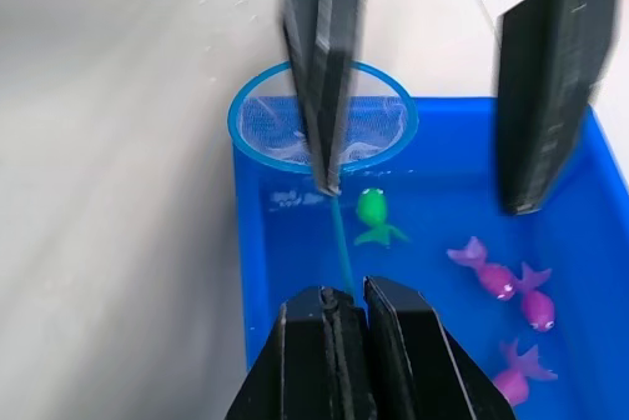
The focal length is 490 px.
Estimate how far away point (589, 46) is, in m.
0.096
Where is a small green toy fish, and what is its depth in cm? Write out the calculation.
Position in the image: (372, 206)
Edges: (381, 242), (383, 193)
Size in the image = √((383 - 381)² + (242 - 193)²) = 49 px
True size ≈ 2.8 cm
Distance = focal length × true size / size in the image = 490 × 2.8 / 49 = 28.0 cm
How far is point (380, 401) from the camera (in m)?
0.069
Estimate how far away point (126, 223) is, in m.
0.273
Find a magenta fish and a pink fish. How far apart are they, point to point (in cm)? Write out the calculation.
Magenta fish: at (536, 305), depth ≈ 25.5 cm
Pink fish: at (497, 278), depth ≈ 25.9 cm
Gap across the image ≈ 2.4 cm
Depth gap = 25.9 - 25.5 = 0.4 cm
Straight-line distance = √(gap across the image² + depth gap²) = √(2.4² + 0.4²) = 2.4 cm
